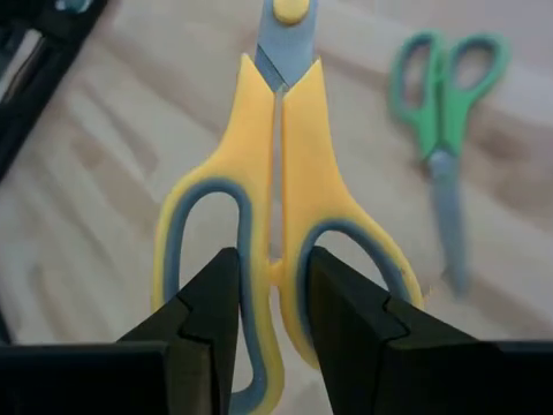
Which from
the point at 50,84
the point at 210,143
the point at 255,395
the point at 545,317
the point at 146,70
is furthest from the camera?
the point at 50,84

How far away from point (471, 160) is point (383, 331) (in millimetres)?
241

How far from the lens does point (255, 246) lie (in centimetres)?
10.1

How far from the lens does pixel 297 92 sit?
0.339 ft

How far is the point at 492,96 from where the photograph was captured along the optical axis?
271 mm

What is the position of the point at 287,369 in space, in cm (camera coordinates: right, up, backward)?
(0.8, -12.6, -29.3)

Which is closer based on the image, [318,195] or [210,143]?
[318,195]

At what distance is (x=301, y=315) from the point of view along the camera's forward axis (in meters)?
0.101

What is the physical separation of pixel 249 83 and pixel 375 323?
7.0cm

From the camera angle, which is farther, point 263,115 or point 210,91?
point 210,91

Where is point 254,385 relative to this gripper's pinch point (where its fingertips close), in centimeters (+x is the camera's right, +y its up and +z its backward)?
(-0.7, -3.1, 0.7)

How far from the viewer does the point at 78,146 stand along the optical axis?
48.5 centimetres

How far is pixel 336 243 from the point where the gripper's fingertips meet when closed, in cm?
19.4

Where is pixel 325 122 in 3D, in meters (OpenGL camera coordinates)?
(0.013, 0.023, -0.104)

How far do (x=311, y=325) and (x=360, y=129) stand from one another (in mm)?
239

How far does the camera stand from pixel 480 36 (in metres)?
0.275

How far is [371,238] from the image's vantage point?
10.5cm

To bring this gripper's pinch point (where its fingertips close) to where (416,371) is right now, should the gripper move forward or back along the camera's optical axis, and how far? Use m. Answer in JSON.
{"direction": "back", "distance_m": 0.059}

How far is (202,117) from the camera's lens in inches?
15.42

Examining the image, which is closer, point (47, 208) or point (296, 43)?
point (296, 43)

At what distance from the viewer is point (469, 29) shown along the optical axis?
288mm

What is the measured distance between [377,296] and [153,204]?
1.170ft

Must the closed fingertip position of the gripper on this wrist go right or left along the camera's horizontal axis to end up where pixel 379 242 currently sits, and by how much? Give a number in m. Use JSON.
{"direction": "right", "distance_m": 0.027}

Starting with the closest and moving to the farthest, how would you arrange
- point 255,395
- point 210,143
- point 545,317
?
point 255,395
point 545,317
point 210,143

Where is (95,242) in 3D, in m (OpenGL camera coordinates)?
(-0.216, -0.042, -0.429)

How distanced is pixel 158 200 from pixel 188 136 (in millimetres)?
75

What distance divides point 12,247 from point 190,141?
33.9 cm
